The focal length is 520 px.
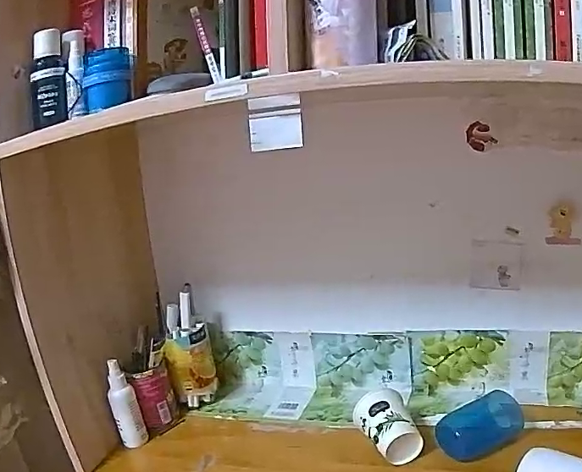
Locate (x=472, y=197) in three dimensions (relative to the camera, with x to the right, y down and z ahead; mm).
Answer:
(244, -57, 683)

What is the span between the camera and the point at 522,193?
2.153ft

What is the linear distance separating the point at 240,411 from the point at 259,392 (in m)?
0.060

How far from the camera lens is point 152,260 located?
87.0 centimetres

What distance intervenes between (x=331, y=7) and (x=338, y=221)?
380 millimetres

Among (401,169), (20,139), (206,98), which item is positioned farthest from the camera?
(401,169)

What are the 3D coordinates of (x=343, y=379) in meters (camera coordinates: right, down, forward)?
(0.081, 0.229, 0.810)

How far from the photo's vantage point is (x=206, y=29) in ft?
2.147

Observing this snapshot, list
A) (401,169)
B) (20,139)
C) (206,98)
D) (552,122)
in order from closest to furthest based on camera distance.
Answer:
(206,98)
(20,139)
(552,122)
(401,169)

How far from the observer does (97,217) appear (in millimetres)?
746

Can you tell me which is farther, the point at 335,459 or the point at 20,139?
the point at 335,459

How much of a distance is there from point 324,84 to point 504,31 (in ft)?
0.718

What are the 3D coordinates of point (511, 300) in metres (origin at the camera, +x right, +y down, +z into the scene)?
(0.312, 0.088, 0.691)

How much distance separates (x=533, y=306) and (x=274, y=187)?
1.373ft

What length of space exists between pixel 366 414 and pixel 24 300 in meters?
0.470

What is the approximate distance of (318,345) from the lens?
2.659 feet

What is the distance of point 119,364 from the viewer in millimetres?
749

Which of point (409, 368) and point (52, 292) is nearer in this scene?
point (52, 292)

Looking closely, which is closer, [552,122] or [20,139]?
[20,139]

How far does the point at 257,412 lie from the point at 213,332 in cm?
16.5

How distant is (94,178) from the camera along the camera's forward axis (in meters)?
0.738

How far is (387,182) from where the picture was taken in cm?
72.1

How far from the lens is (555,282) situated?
26.06 inches
